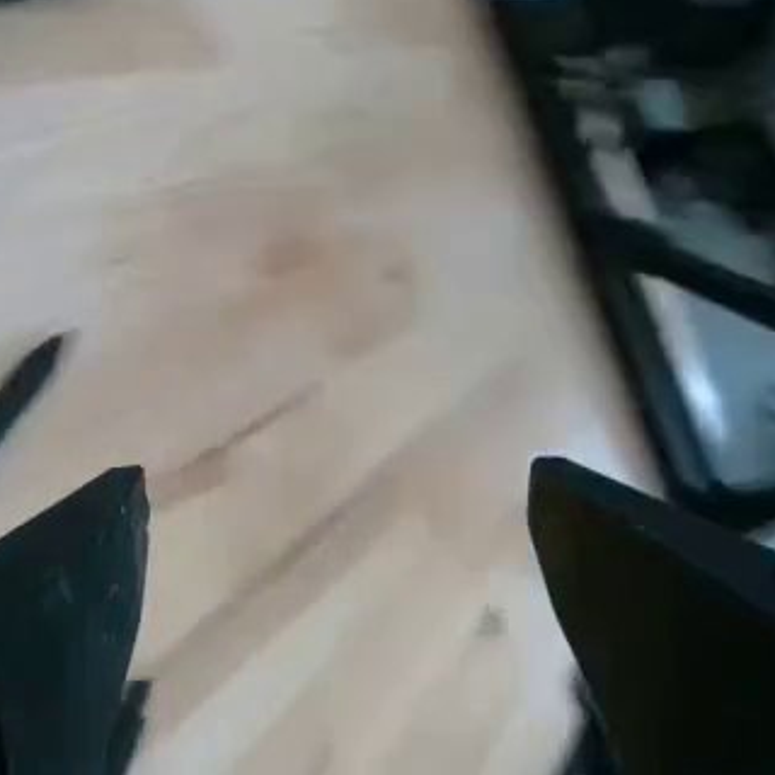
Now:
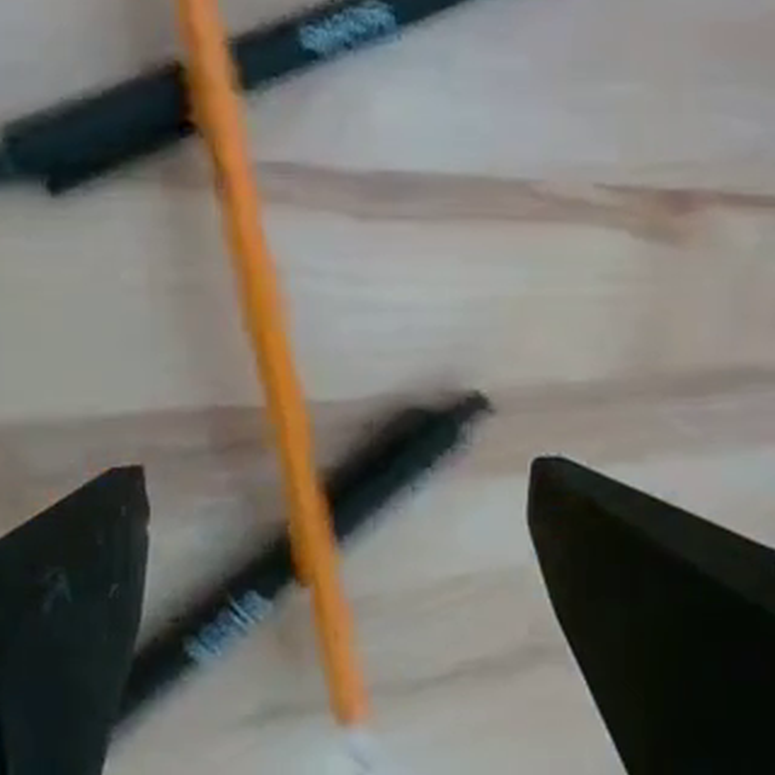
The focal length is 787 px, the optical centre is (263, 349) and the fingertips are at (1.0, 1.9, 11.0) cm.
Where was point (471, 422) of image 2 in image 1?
[142, 704]
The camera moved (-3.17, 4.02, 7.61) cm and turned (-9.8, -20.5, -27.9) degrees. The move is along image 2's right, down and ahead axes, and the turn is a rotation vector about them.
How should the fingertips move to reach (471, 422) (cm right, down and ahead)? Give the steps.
Match in image 1: (142, 704)
Lens distortion: small
Corrected for the turn = (142, 704) rotated by (9.8, 20.5, 27.9) degrees = (304, 526)
Shift in x = 304 - 471 = -167 px
Pixels from centre = 304 - 263 = 41 px
Depth = (focal length * move right - pixels from centre * move ahead) / shift = (787 * (-3.17) - 41 * 7.61) / (-167) = (-2494.79 - 312.01) / (-167) = -2806.8 / (-167) = 16.8 cm
Right of the camera = (x - centre x) * depth / focal length = (471 - 263) * 16.8 / 787 = 4.4 cm
Down from the camera = (y - centre y) * depth / focal length = (422 - 349) * 16.8 / 787 = 1.6 cm
From the fingertips = (right, down, depth) - fingertips = (4.4, 1.6, 16.8) - (1.0, 1.9, 11.0) = (3.4, -0.3, 5.8) cm
Would closing now pinch that exact spot? no
